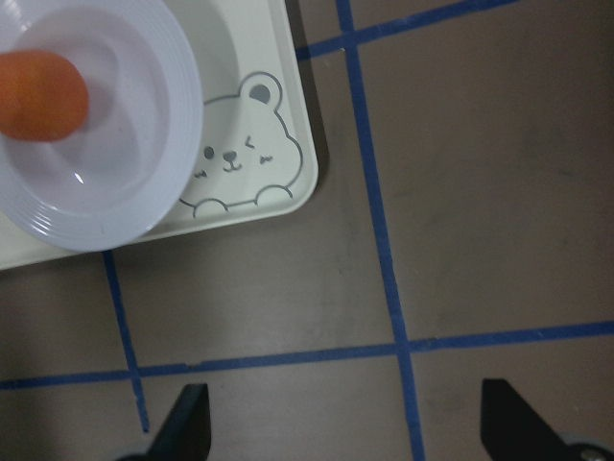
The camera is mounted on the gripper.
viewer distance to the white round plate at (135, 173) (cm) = 37.2
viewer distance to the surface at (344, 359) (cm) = 37.1
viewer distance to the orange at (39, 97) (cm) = 32.3
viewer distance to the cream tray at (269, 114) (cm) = 35.3
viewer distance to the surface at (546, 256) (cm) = 33.5
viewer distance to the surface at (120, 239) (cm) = 35.2
